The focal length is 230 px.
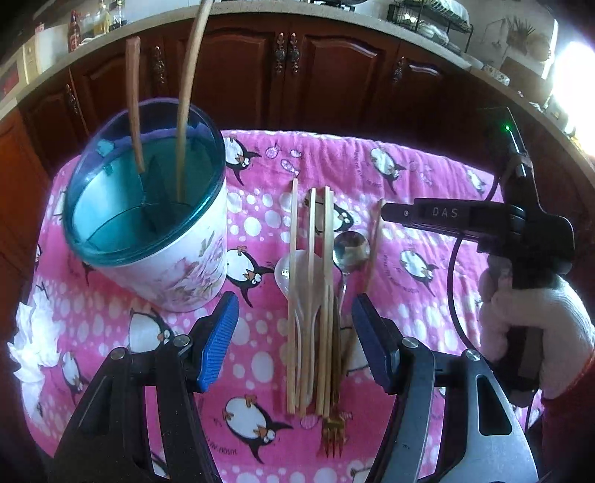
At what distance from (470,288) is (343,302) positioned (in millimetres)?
177

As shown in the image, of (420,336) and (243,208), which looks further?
(243,208)

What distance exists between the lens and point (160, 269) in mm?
106

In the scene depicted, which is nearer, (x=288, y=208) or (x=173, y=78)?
(x=288, y=208)

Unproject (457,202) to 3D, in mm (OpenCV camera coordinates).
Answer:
(101, -25, 114)

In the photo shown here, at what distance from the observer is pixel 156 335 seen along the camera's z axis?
16.4 centimetres

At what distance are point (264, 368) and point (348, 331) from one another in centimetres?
7.9

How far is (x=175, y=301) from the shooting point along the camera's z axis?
0.498ft

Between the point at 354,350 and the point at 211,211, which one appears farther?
the point at 354,350

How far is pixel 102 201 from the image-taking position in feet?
0.409

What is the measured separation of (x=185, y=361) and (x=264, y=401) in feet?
0.372

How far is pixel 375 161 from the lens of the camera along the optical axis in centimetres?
26.7

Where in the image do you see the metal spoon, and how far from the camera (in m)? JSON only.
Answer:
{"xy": [350, 249], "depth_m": 0.225}

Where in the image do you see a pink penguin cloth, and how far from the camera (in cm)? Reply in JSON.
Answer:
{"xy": [428, 178], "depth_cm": 27.7}

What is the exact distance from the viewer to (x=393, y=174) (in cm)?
27.2

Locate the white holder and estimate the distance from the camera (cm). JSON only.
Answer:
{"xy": [179, 268], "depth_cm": 11.7}

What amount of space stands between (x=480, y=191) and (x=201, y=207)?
40.9cm

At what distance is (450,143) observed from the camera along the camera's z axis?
2.673ft

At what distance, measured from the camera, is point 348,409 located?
0.148m

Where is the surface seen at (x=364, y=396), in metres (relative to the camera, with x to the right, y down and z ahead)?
(0.059, 0.129, 0.155)
